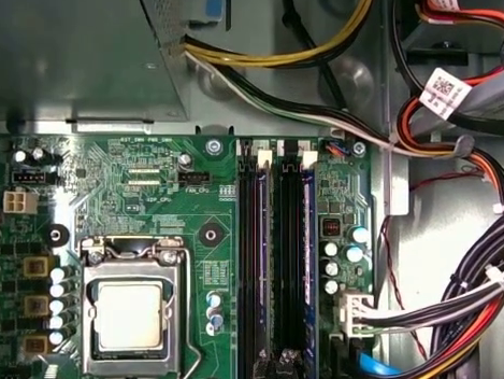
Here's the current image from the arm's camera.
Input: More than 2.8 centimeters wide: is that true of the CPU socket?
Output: Yes.
